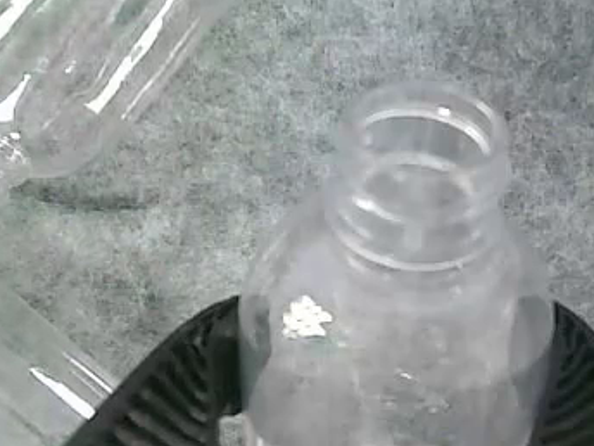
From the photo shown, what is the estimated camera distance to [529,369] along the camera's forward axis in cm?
11.5

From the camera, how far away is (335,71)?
19.5 centimetres

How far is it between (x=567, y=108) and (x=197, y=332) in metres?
0.113

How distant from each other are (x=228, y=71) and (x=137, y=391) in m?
0.111

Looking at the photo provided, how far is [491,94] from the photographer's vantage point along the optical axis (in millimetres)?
189

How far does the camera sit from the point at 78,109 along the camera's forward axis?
209 millimetres

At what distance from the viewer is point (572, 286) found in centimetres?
19.2

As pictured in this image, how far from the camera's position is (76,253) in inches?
8.44

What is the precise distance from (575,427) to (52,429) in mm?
162

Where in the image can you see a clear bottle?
(418,194)

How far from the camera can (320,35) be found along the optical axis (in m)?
0.195

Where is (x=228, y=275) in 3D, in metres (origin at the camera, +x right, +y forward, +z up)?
(-0.017, 0.208, -0.014)

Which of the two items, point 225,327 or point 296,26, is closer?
point 225,327

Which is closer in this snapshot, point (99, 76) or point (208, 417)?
point (208, 417)

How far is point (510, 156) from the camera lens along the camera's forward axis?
190 millimetres

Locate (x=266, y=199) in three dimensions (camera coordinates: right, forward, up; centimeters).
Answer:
(-0.8, 20.4, 0.6)
